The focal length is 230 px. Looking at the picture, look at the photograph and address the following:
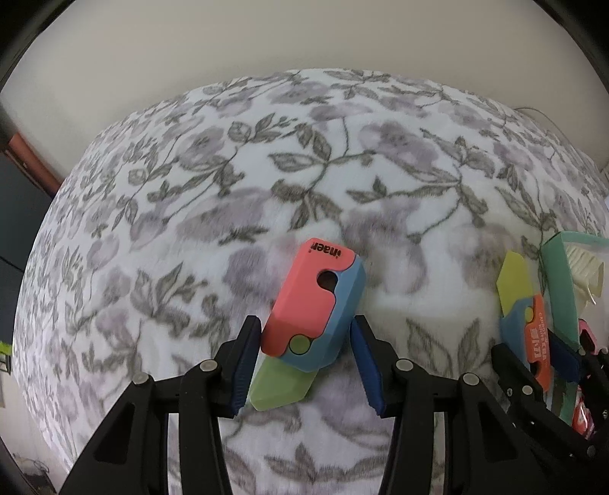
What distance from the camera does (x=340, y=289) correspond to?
4.75 inches

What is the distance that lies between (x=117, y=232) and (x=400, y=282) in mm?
275

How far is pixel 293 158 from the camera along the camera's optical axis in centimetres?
19.0

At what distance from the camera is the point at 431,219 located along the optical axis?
150mm

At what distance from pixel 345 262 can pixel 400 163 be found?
11.2 cm

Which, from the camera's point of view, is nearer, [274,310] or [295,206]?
[274,310]

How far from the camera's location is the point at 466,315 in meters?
0.122

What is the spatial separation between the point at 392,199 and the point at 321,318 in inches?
4.03

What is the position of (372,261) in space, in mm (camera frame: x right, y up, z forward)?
(44, 0, 145)

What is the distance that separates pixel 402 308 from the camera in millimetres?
132

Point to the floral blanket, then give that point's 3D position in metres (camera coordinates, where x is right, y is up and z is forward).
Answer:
(289, 160), at (-0.013, 0.089, 0.191)

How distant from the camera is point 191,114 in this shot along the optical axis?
268mm

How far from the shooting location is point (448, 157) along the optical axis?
0.170 metres

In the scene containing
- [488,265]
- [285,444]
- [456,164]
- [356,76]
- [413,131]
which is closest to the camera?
[285,444]

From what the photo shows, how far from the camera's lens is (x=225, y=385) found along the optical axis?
72 mm

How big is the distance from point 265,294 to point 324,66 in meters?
0.359

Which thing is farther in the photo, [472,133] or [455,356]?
[472,133]

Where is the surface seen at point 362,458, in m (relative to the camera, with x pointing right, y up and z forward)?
(0.035, -0.116, 0.098)
